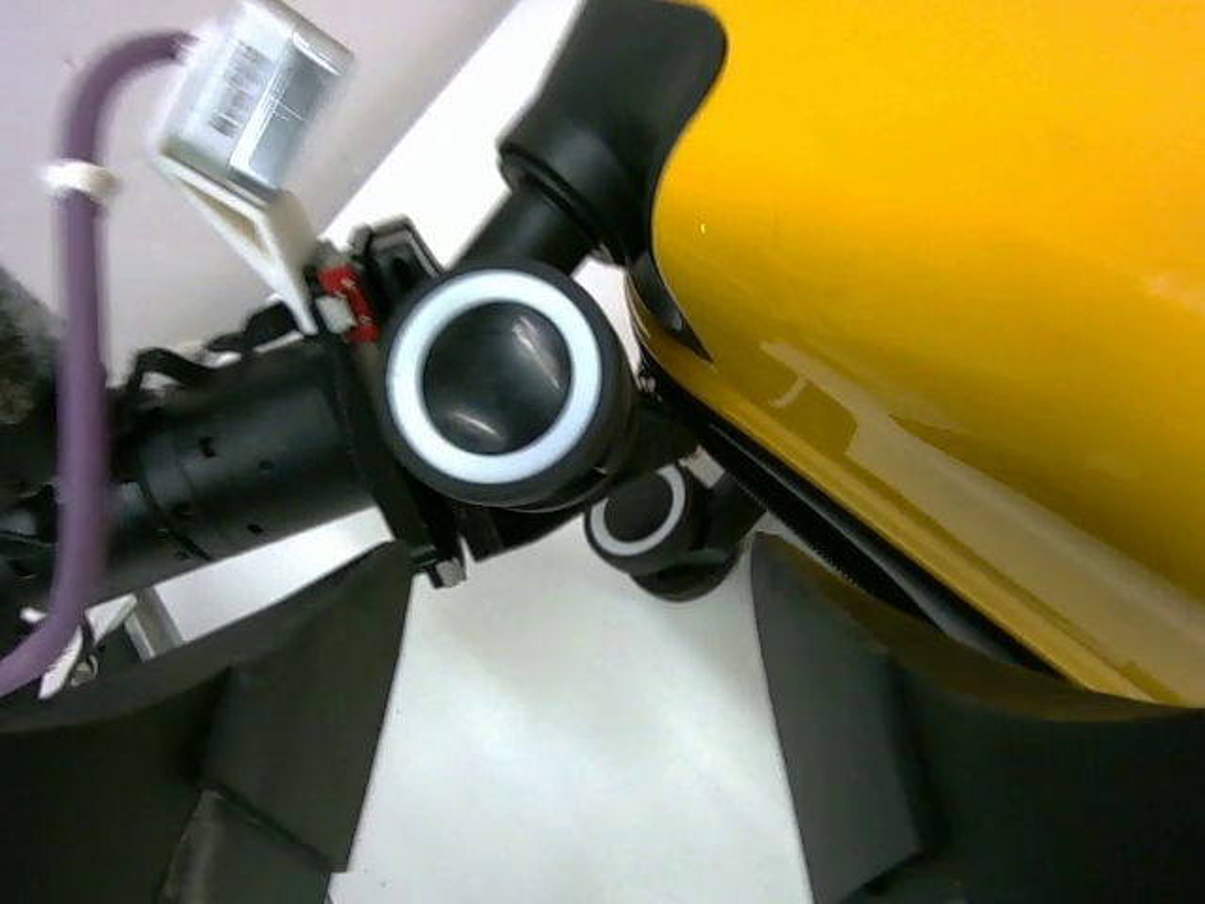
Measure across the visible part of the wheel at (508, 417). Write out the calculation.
Actual span ≈ 5.2 cm
Opposite edges: (499, 265), (514, 505)
Apparent span = √((514 − 499)² + (505 − 265)²) = 240 px
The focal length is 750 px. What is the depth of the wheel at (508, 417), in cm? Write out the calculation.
Distance = focal length × actual span ÷ apparent span = 750 × 5.2 ÷ 240 = 16.2 cm
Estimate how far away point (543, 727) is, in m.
0.34
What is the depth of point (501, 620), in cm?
37.5
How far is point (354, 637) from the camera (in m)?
0.12
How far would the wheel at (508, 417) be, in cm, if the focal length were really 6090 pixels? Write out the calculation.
Distance = focal length × actual span ÷ apparent span = 6090 × 5.2 ÷ 240 = 131.9 cm
